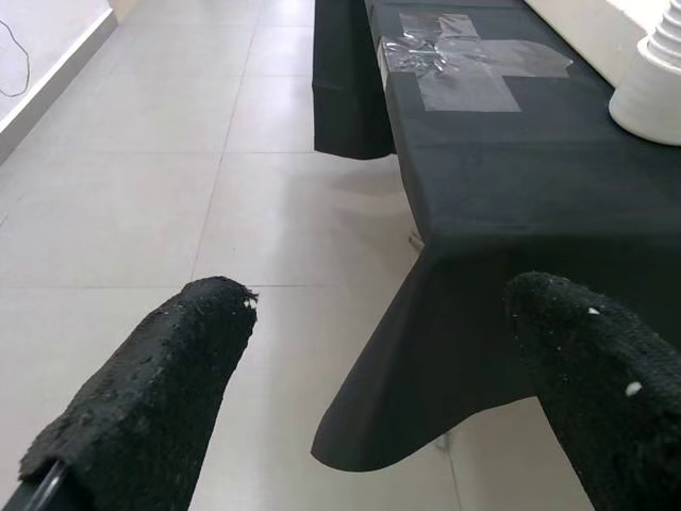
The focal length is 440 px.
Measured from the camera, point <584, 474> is 7.2 centimeters away.
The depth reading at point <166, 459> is 6.4 centimeters.
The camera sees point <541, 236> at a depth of 18.8 centimeters.
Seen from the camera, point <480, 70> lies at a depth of 28.8 centimeters.
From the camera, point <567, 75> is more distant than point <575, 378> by 20.8 centimeters.
